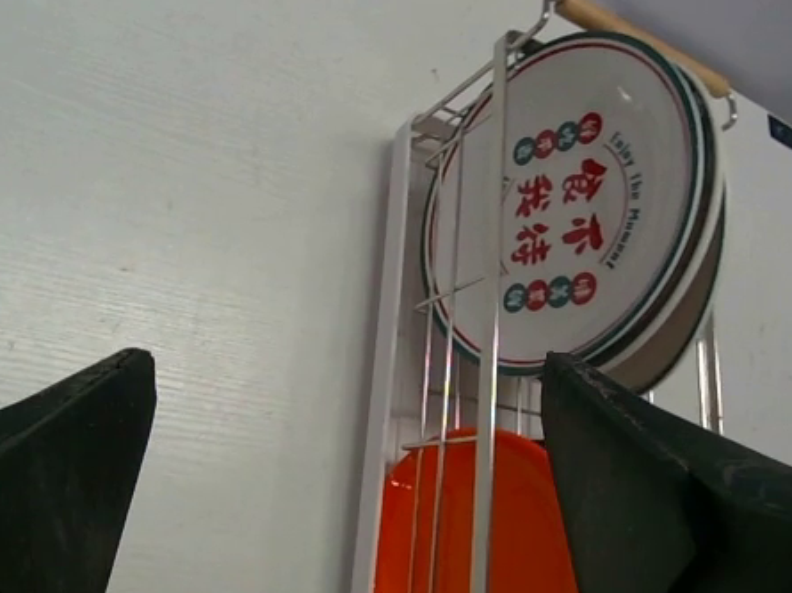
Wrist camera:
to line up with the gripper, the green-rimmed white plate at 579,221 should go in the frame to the left.
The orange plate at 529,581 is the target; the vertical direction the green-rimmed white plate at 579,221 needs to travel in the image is down.
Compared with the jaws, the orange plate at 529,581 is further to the right in the image.
